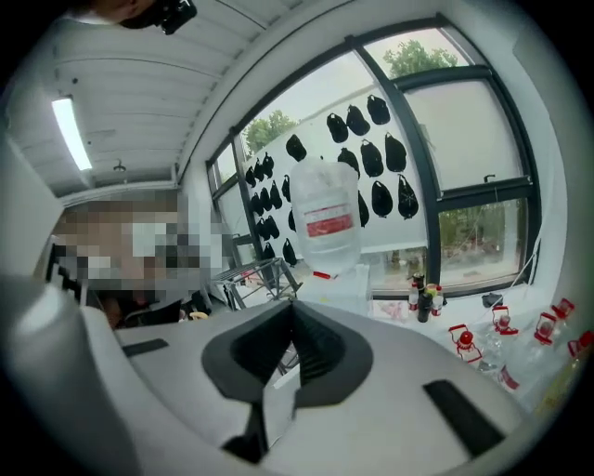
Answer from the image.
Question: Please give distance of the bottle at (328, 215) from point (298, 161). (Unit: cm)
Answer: 88.3 cm.

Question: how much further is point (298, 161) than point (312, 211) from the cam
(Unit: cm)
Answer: 64.4 cm.

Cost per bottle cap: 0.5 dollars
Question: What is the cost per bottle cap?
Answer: Each bottle cap costs 0.5 dollars.

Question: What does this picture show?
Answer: It shows a fisheye view over a gripper toward a large clear plastic jug, with other bottles and rows of hanging black items by a window.

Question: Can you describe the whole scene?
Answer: A gripper with dark jaws points into a bright room with large dark-framed windows and many black items hanging in rows. A big clear plastic jug with a red label stands upside down ahead, and more clear bottles with red caps and handles are on the right. Part of the left side is pixelated, and a long light glows on the ceiling.

